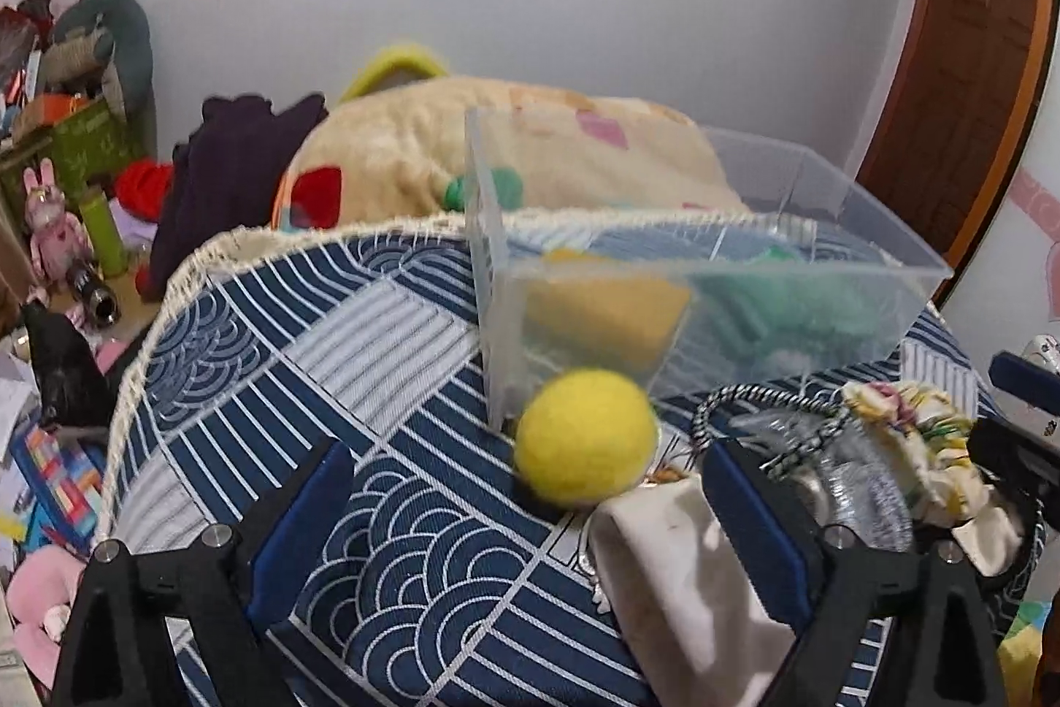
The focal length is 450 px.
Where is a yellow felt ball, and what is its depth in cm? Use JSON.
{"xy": [586, 438], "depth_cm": 12.8}
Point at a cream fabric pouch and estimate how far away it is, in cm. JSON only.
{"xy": [688, 584], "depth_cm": 9.4}
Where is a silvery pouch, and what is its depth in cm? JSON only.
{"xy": [856, 489], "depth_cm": 11.2}
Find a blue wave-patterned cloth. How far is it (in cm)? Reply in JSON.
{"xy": [411, 548], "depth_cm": 13.3}
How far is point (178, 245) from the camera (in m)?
0.453
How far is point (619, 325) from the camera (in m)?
0.144
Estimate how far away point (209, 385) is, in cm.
17.0
